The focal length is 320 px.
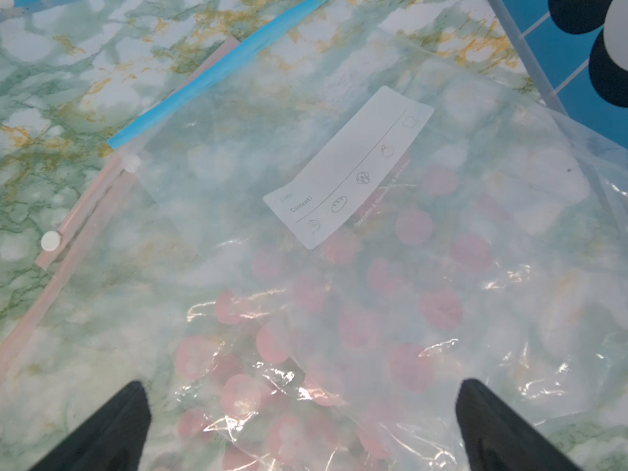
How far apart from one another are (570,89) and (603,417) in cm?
29.8

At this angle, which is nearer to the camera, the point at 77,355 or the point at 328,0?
the point at 77,355

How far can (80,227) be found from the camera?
262 millimetres

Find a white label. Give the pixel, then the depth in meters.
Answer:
[348,165], 0.286 meters

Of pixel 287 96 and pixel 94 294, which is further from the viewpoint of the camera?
pixel 287 96

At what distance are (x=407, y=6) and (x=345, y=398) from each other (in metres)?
0.36

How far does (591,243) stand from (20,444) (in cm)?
46.6

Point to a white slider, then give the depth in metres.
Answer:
[50, 241], 0.258 metres

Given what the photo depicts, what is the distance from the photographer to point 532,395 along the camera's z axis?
0.828 feet

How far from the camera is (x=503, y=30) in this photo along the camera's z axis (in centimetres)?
33.0

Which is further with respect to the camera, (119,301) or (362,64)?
(362,64)

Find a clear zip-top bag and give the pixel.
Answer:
(439, 282)

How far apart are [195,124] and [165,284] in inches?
5.48

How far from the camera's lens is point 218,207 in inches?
10.69

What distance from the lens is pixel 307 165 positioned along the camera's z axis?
0.932ft

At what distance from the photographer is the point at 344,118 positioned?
29.7 centimetres

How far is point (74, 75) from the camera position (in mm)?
296

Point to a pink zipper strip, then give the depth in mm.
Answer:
(18, 334), 242 mm

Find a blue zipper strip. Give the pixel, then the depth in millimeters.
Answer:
(216, 70), 301 millimeters

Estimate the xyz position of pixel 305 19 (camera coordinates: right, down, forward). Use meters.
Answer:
(-0.010, -0.209, 0.320)

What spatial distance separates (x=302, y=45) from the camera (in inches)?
12.35

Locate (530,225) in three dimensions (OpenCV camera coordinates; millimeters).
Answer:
(181, -8, 282)
